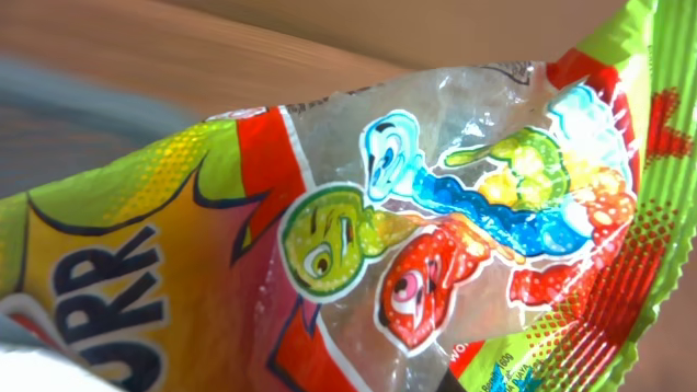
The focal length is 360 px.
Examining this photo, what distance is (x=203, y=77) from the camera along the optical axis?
540mm

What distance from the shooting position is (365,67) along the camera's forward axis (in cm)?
60.2

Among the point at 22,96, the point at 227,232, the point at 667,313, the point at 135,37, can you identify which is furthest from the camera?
the point at 667,313

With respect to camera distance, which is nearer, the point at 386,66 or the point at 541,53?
the point at 541,53

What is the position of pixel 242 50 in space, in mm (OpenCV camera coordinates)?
(-168, -231, 564)

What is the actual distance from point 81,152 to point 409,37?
50.4 cm

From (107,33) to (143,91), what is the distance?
11.0 centimetres

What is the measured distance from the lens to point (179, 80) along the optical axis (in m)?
0.53

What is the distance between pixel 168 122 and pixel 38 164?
0.17 m

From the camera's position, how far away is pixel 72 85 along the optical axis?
1.629ft

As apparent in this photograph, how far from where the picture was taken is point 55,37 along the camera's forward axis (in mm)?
511

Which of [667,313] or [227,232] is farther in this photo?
[667,313]

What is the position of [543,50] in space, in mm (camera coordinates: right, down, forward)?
(293, -219, 532)

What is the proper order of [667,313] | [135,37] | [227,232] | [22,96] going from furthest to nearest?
1. [667,313]
2. [135,37]
3. [22,96]
4. [227,232]

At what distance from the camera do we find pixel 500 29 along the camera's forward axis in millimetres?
514

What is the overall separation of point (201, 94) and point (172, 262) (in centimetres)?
51.6

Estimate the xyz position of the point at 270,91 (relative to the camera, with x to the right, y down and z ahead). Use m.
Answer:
(-0.122, -0.163, 0.555)

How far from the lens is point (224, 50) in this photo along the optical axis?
55.8 centimetres

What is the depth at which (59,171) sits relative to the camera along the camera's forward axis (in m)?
0.46

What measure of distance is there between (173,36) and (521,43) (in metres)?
0.53

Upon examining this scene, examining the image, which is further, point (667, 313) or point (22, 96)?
point (667, 313)

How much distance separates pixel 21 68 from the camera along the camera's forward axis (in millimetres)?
490

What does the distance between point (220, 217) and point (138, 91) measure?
53.5cm
